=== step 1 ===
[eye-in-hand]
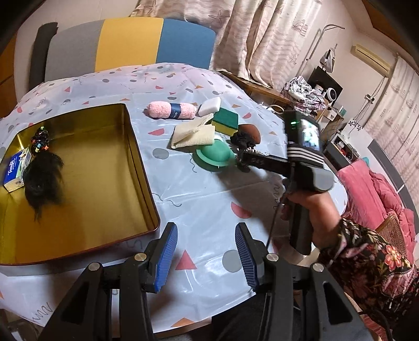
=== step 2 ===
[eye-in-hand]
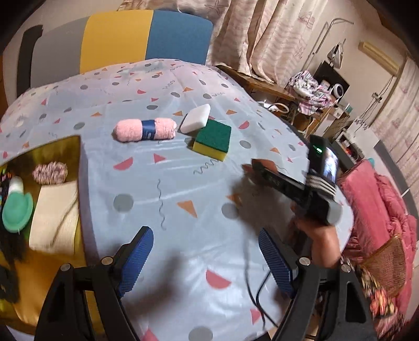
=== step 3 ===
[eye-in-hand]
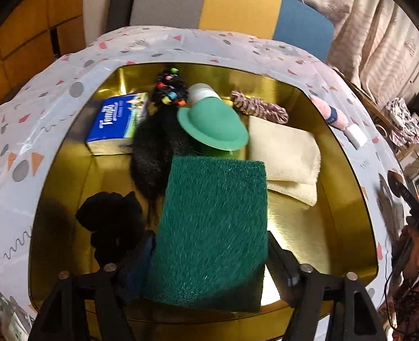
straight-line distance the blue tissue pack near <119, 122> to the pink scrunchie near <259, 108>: 17.4 centimeters
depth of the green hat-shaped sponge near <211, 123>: 15.3 centimeters
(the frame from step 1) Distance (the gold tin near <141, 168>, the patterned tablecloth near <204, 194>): 10.8 centimeters
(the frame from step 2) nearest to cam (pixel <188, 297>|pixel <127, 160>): pixel <188, 297>
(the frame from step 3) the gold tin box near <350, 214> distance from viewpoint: 13.7 centimeters
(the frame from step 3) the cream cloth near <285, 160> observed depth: 16.0 centimeters
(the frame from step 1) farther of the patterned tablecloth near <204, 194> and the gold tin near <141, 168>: the patterned tablecloth
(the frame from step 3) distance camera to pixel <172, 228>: 9.4 centimeters
